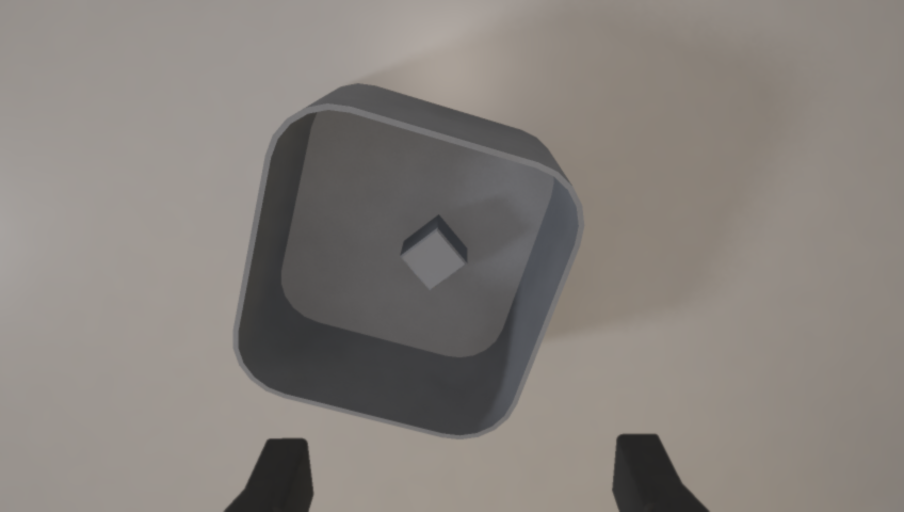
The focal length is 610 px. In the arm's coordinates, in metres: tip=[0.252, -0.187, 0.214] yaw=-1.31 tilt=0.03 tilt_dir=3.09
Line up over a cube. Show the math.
Cube: pixel (434, 253)
Spot straight below the gripper: (461, 225)
Gap right in the image ~ -0.012 m
Gap up in the image ~ -0.005 m
Image right, in the arm's axes = (cos(yaw), sin(yaw)) = (cos(-1.31), sin(-1.31)) = (0.258, -0.966)
Image up, in the arm's axes = (-sin(yaw), cos(yaw)) = (0.966, 0.258)
Move = gap right * image right + gap up * image up = -0.012 * (0.258, -0.966) + (-0.005) * (0.966, 0.258) = (-0.008, 0.010) m
Target = tip + move = (0.252, -0.187) + (-0.008, 0.010) = (0.244, -0.177) m
Distance to move = sqrt((-0.008)**2 + 0.010**2) = 0.013 m
Lined up already (within 0.02 m)? 0.013 < 0.02, so yes
